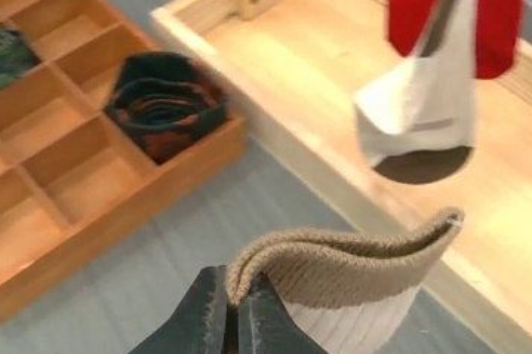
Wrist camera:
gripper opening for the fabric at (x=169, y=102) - 4 inches
